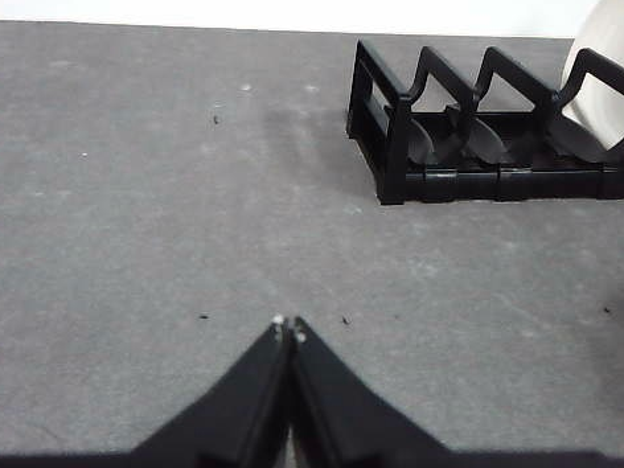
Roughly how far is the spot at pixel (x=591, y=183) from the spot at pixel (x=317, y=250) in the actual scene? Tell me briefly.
Close to 21.4 cm.
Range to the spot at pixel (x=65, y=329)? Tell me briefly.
Close to 28.9 cm.
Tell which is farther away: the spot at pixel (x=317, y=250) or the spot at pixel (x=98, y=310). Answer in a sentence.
That would be the spot at pixel (x=317, y=250).
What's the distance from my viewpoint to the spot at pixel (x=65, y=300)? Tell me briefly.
Roughly 30.5 cm from the viewpoint.
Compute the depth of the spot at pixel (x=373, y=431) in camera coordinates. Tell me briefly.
Looks like 8.5 cm.
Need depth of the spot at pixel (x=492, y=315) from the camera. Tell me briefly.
About 32.6 cm.
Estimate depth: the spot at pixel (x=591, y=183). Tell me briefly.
Looks like 43.5 cm.
